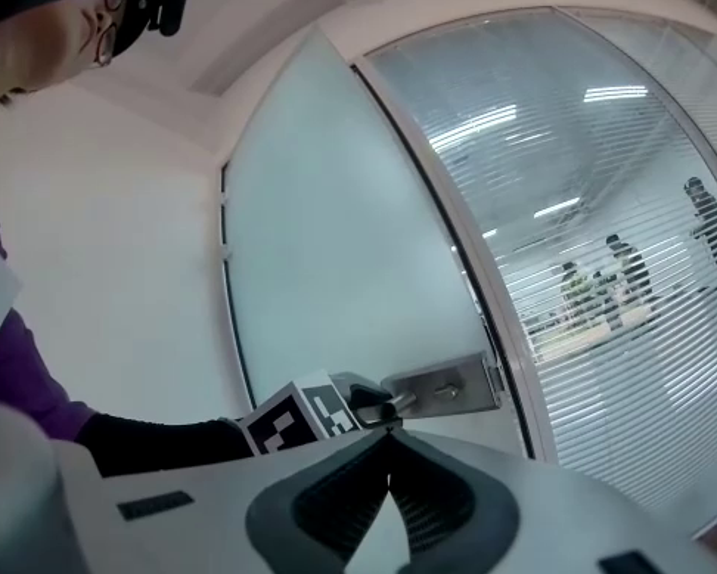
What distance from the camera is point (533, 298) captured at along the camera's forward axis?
0.417m

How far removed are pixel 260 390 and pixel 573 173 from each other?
1.207m

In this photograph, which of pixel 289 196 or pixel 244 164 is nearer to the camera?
pixel 289 196

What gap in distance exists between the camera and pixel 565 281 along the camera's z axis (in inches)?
15.21

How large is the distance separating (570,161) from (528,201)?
19.3cm

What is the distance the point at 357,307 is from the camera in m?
0.616

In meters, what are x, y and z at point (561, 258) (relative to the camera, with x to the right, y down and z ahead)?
(0.468, -0.081, 0.398)

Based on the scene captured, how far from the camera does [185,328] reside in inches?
29.42

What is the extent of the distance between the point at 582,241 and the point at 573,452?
522 millimetres

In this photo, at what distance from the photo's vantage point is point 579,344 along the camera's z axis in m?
0.349

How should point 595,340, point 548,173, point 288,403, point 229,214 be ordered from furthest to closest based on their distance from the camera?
point 229,214
point 548,173
point 595,340
point 288,403

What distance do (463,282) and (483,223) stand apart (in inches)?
6.24

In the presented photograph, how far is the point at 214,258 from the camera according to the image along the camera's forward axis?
0.962 metres

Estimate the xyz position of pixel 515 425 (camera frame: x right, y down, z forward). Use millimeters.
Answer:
(362, 321, 380)

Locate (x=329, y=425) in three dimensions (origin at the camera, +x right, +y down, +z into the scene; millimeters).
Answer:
(-23, 98, 141)

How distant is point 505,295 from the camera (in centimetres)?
43.0

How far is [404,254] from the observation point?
0.577 m

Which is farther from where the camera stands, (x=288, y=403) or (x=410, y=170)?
(x=410, y=170)

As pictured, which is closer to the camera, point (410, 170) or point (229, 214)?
point (410, 170)

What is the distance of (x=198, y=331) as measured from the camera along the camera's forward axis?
78.6cm

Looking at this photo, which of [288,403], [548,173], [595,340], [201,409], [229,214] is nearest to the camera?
[288,403]

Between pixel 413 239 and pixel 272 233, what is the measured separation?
538mm

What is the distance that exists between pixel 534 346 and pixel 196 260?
4.078ft
